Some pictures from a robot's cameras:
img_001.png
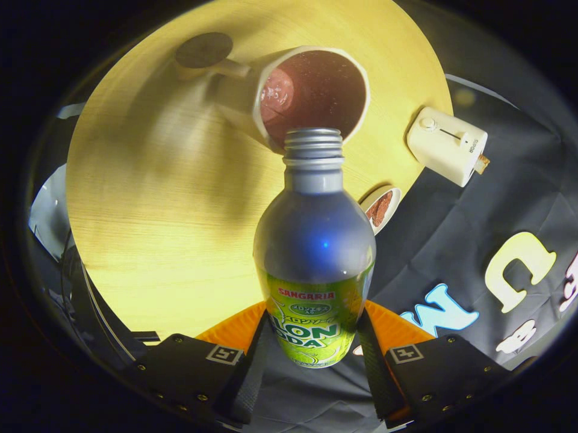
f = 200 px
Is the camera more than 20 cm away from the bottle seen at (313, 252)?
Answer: no
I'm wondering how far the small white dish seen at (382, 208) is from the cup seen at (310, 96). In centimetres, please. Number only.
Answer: 40.8
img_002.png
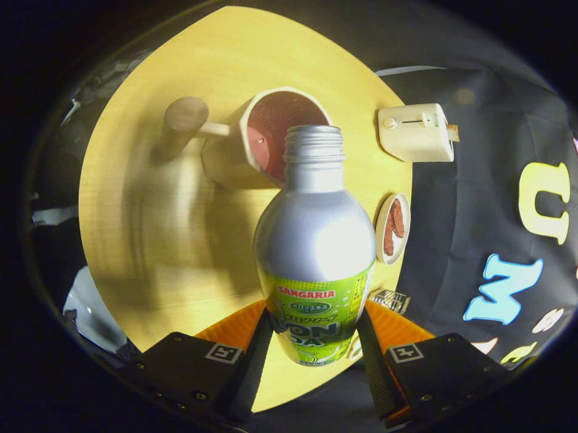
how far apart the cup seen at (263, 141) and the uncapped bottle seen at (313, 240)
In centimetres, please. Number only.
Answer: 19.3
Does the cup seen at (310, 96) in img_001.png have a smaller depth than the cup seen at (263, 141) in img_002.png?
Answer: yes
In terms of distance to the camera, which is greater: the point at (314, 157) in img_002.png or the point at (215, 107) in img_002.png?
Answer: point at (215, 107) in img_002.png
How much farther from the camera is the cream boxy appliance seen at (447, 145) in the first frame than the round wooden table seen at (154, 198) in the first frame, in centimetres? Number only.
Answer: 8.0
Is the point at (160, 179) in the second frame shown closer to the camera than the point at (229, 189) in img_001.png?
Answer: yes
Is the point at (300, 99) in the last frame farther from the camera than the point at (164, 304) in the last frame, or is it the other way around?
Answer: point at (164, 304) in the last frame
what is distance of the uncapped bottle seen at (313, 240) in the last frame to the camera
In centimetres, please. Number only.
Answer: 7.8
